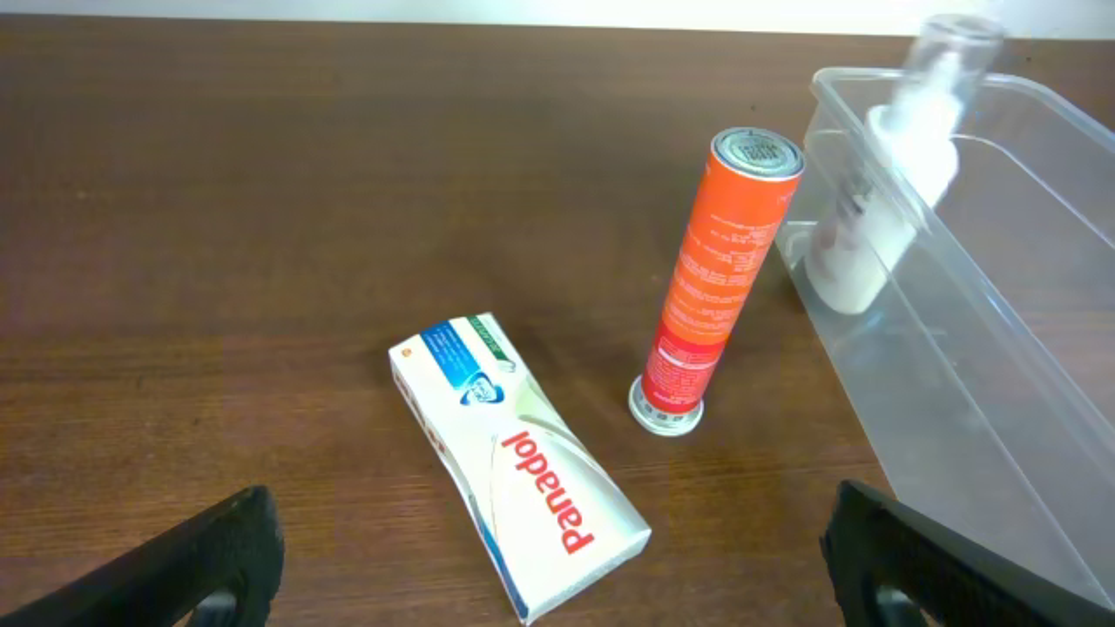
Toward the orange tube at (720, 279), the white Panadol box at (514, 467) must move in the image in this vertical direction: up.
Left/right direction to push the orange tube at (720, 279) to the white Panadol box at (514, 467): left.
